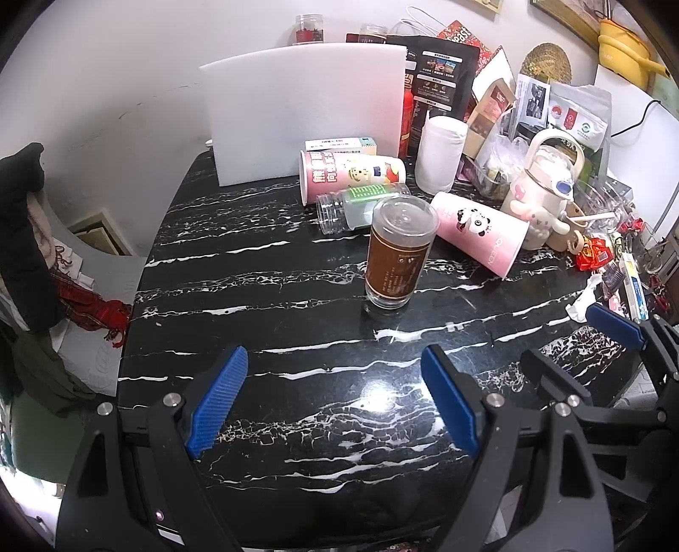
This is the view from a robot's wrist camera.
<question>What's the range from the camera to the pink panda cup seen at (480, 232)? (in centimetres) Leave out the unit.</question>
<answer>29.0</answer>
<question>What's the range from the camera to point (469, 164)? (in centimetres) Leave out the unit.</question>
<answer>43.7</answer>
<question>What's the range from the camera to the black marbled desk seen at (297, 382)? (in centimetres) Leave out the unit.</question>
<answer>24.6</answer>
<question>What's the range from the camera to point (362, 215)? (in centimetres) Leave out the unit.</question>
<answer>34.4</answer>
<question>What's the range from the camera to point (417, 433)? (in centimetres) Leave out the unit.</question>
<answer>20.9</answer>
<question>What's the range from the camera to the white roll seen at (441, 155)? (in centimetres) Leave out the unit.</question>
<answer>37.3</answer>
